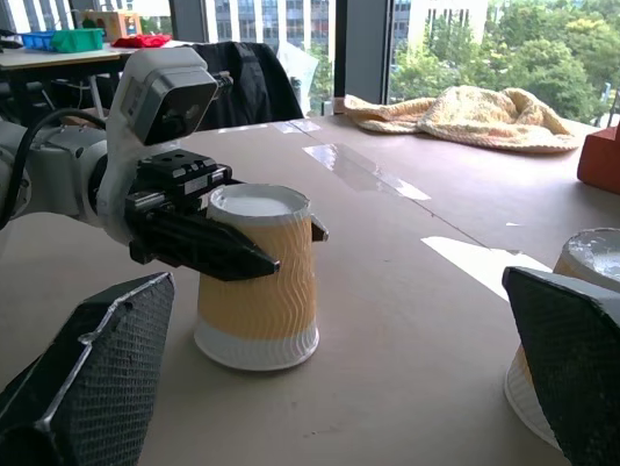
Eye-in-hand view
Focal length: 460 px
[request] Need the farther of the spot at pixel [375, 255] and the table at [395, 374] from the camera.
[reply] the spot at pixel [375, 255]
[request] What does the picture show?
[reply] A robot arm grips an upside-down tan and white cup on a table by large windows, with another cup at the right, a crumpled cloth behind, and a second gripper's dark jaws in the foreground.
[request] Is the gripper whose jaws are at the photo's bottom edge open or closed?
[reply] It is open, with its two dark jaws spread wide apart.
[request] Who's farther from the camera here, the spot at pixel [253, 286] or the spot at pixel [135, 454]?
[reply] the spot at pixel [253, 286]
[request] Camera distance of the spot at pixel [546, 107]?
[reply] 25.1in
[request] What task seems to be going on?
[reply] Robot grippers seem to be picking up or arranging upside-down paper cups on a table.
